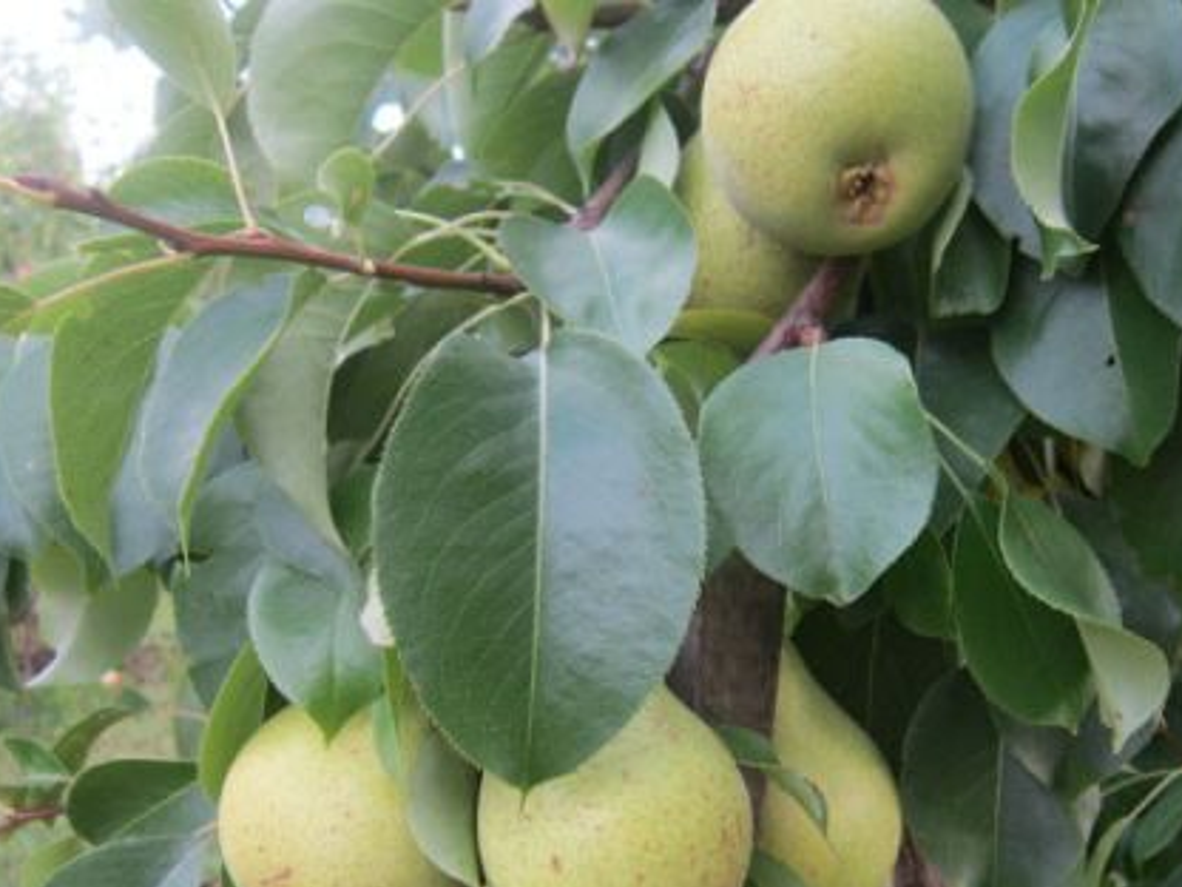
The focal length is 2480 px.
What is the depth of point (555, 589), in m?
0.563
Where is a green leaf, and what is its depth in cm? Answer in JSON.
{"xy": [546, 544], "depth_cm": 56.7}
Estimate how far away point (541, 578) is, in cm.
56.5
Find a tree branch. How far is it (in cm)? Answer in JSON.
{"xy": [262, 243], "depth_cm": 59.3}
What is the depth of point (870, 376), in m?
0.601
